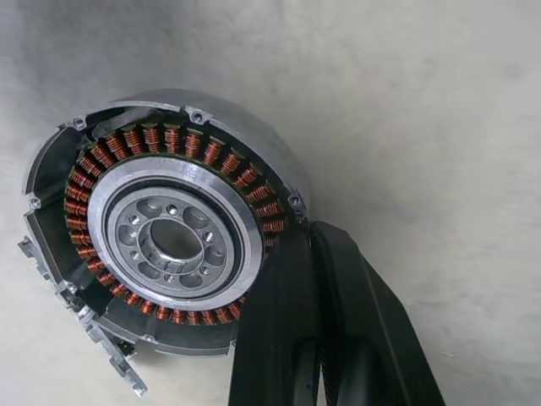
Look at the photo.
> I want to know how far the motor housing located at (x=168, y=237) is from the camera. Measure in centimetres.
11.4 cm or so.
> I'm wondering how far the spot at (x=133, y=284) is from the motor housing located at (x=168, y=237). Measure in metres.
Around 0.021 m, point to point.
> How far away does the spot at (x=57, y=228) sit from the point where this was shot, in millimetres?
115 mm or so.
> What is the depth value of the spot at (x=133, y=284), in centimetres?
It's 11.4 cm away.
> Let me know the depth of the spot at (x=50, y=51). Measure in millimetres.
Maybe 117 mm.
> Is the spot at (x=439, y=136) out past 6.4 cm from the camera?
Yes
